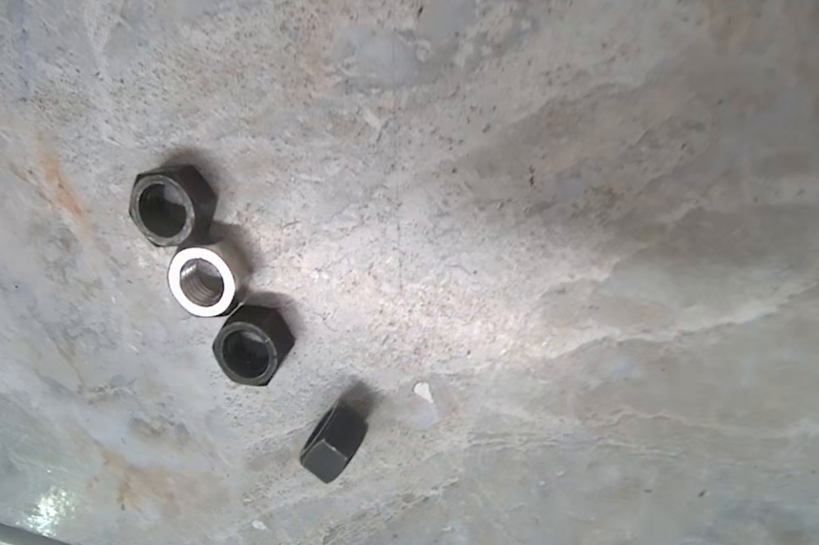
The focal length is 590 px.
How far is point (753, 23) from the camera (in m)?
0.141
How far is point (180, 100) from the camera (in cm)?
17.0
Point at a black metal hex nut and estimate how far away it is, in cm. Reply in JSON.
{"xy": [175, 203], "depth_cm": 17.7}
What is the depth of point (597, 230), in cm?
16.2
